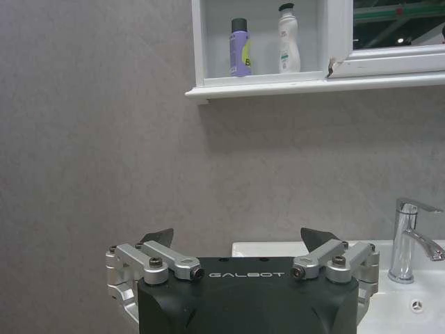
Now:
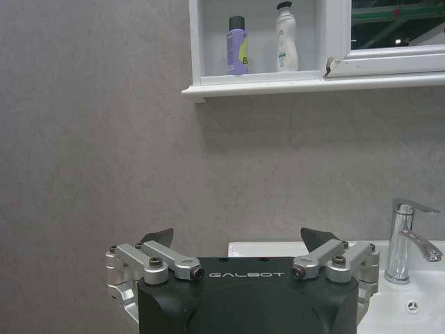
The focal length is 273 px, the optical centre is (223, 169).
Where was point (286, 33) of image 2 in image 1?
[288, 34]
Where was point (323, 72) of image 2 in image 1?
[325, 73]
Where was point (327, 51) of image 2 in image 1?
[329, 51]
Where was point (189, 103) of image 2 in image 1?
[192, 104]
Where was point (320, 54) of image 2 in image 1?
[322, 55]
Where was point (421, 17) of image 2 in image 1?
[423, 17]
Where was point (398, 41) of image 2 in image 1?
[400, 40]
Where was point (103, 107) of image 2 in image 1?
[108, 109]
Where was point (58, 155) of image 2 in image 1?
[63, 157]
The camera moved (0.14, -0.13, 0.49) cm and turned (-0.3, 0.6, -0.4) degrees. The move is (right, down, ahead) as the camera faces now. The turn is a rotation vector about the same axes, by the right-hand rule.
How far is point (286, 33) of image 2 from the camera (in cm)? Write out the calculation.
Same point in image 1: (288, 34)
Lens distortion: small
Corrected for the turn = (288, 34) rotated by (0.3, -0.6, 0.4) degrees = (286, 33)
Shift in x = 286 − 286 = 0 px, too small to triangulate
Depth by eye ≈ 56.1 cm
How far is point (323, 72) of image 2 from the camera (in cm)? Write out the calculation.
Same point in image 1: (325, 73)
Lens distortion: small
Corrected for the turn = (325, 73) rotated by (0.3, -0.6, 0.4) degrees = (323, 72)
Shift in x = 323 − 323 = 0 px, too small to triangulate
Depth by eye ≈ 53.8 cm
